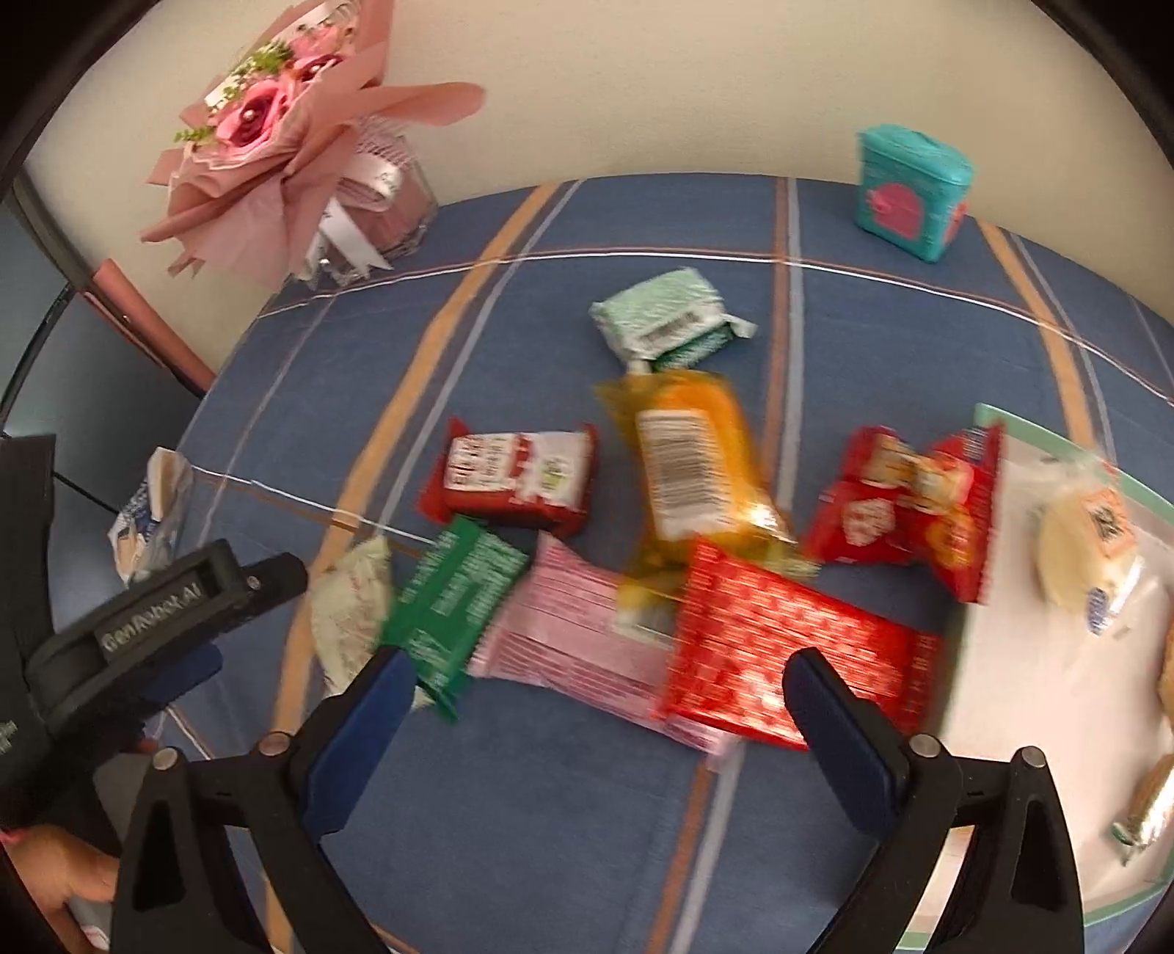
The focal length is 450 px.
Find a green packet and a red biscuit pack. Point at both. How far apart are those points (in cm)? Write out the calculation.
Green packet: pixel (470, 568), depth ≈ 17.9 cm
Red biscuit pack: pixel (536, 481), depth ≈ 19.1 cm
Difference in the image plane ≈ 4.4 cm
Depth difference = 19.1 - 17.9 = 1.2 cm
Total distance = √(difference in the image plane² + depth difference²) = √(4.4² + 1.2²) = 4.6 cm
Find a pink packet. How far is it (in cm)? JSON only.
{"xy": [556, 637], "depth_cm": 15.2}
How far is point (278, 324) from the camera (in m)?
0.403
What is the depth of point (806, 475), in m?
0.187
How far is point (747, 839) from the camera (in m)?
0.134
